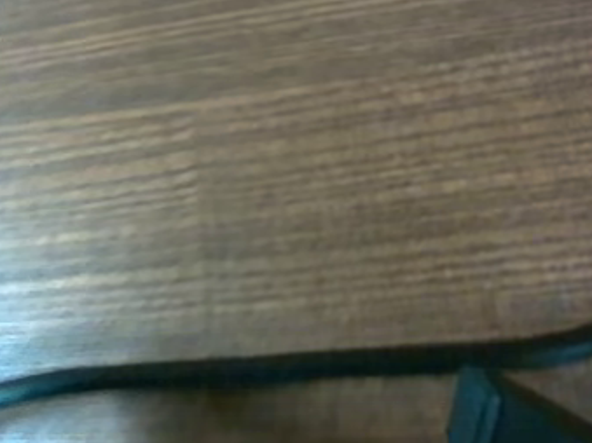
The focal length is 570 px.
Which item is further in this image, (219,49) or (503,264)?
(219,49)

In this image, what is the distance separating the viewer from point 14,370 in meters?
0.125

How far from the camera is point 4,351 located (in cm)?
12.6

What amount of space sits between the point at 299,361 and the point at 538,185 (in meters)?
0.062

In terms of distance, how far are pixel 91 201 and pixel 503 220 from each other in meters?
0.094

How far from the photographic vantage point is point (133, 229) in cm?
13.3

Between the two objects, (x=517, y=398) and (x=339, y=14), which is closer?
(x=517, y=398)

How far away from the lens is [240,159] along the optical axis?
136mm

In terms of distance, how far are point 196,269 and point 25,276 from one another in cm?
4.4

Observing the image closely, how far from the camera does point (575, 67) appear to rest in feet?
0.445

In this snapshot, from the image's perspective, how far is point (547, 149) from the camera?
13.1 centimetres

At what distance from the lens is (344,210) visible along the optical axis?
13.0 cm

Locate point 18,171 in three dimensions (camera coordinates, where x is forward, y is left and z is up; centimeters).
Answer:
(14.0, 7.4, 1.3)

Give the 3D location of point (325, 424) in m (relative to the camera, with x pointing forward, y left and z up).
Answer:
(0.118, -0.005, -0.040)

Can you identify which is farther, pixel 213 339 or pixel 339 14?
pixel 339 14

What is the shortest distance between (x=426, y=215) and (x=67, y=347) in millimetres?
86

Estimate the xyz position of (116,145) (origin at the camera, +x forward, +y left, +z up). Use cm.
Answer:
(14.0, 4.6, 1.9)

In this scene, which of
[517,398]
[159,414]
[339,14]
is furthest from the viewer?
[339,14]

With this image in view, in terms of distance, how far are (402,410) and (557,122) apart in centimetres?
7.0

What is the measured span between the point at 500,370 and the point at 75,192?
0.334 feet

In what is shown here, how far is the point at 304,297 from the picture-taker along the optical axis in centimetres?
12.5

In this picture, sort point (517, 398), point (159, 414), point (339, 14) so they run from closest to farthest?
point (517, 398) → point (159, 414) → point (339, 14)

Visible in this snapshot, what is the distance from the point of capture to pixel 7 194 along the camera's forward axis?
13.8cm
